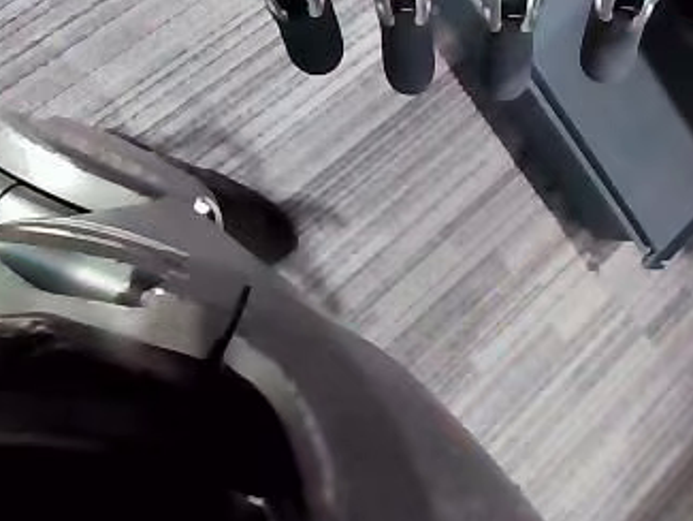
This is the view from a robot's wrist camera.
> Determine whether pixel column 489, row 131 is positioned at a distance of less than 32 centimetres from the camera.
Nope.
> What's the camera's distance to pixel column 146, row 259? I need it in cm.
The depth is 16.5 centimetres.
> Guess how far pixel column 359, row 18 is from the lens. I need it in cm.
It's about 60.9 centimetres away.
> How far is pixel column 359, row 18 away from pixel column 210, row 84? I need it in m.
I'd say 0.148 metres.
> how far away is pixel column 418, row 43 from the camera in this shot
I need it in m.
The camera is 0.157 metres from pixel column 418, row 43.
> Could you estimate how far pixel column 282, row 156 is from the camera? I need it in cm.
It's about 60.3 centimetres away.
